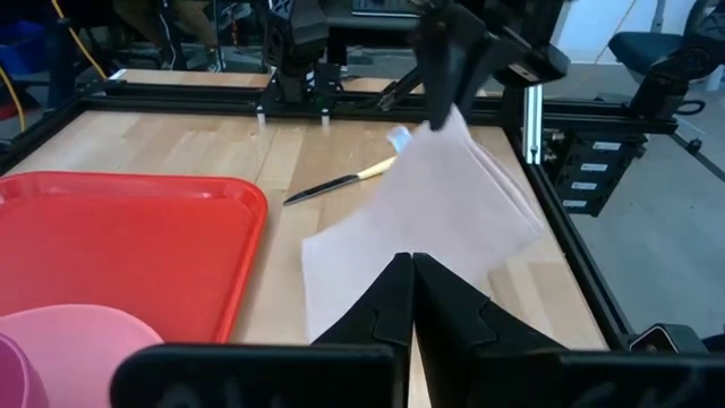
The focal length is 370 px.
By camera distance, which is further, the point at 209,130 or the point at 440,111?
the point at 209,130

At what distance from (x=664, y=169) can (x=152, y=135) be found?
2.432 m

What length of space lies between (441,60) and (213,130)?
44.3 centimetres

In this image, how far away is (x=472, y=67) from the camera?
272 mm

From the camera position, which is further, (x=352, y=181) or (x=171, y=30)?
(x=171, y=30)

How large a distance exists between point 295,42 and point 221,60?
8.118 feet

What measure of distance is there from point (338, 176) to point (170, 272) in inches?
9.44

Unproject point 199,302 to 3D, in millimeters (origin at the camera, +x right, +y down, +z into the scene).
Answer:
(-161, 92, 354)

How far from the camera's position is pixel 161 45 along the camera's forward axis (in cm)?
251.4

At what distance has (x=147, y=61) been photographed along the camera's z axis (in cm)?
266.2

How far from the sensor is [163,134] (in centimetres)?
58.2

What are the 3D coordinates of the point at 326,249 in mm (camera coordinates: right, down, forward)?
(-41, 45, 391)

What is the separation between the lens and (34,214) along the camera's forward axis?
433 millimetres

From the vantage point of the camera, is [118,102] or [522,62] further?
[118,102]

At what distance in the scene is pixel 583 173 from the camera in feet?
2.199

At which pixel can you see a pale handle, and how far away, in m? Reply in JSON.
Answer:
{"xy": [373, 170], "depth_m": 0.518}

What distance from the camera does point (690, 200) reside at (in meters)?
1.789

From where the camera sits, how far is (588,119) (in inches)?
24.09
